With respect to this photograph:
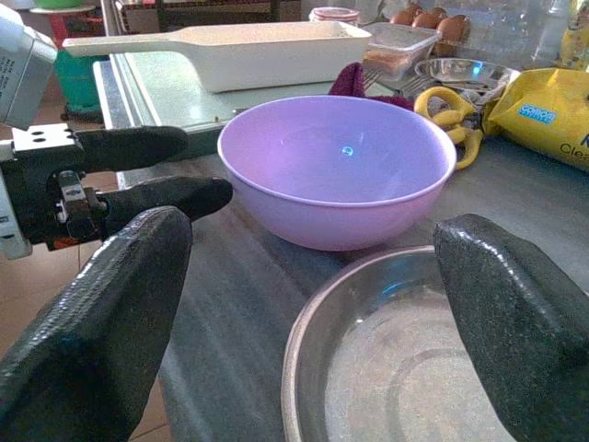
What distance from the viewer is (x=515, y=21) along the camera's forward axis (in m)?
0.582

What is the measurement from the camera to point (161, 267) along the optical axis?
78 millimetres

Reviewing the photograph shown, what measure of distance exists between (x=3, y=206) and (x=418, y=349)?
0.672 ft

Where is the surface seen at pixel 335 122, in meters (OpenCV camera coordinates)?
(0.031, -0.071, 0.283)

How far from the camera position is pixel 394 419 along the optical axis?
0.150 metres

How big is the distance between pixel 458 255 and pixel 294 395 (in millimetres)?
89

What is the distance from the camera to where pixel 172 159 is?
1.089 feet

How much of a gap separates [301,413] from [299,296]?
7.6 centimetres

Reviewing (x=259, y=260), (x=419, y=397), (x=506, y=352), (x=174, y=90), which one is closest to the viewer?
(x=506, y=352)

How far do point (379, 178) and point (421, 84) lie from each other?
246 millimetres

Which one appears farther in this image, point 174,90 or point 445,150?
point 174,90

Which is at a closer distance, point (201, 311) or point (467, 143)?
point (201, 311)

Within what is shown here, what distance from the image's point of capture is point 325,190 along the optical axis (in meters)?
0.269

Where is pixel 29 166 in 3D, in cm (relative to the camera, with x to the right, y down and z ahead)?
(-12.9, -2.4, 18.0)

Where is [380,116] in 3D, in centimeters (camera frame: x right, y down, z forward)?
(6.2, -7.1, 26.9)

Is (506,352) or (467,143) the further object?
(467,143)

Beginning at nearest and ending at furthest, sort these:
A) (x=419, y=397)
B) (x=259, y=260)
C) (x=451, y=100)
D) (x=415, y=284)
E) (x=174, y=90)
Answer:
(x=419, y=397), (x=415, y=284), (x=259, y=260), (x=451, y=100), (x=174, y=90)

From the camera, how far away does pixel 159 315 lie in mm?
77

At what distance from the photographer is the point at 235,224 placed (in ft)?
0.857

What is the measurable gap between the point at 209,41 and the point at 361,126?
0.849ft

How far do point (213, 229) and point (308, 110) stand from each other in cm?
11.6

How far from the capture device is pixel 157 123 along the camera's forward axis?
1.154 feet

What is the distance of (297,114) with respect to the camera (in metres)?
0.284
